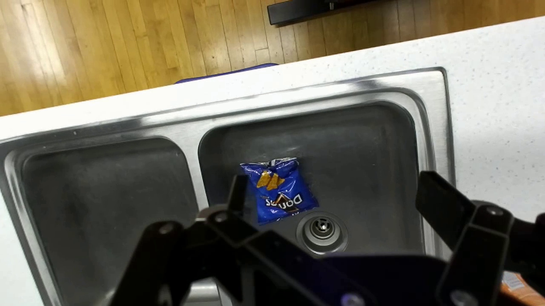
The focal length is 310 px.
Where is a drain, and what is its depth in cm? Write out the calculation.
Position in the image: (322, 234)
Opposite edges: (296, 232), (347, 232)
Size in pixels = 347 - 296 = 51 px
Physical size ≈ 11.1 cm
Distance from the camera = focal length × physical size / size in pixels = 310 × 11.1 / 51 = 67.5 cm
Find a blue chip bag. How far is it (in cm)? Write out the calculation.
Position in the image: (284, 198)
Opposite edges: (271, 160), (288, 215)
Size in pixels = √((288 - 271)² + (215 - 160)²) = 58 px
Physical size ≈ 11.8 cm
Distance from the camera = focal length × physical size / size in pixels = 310 × 11.8 / 58 = 63.1 cm
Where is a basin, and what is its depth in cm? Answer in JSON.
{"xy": [101, 177], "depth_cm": 72.6}
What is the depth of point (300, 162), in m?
0.64
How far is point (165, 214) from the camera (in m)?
0.73
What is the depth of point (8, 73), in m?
1.54
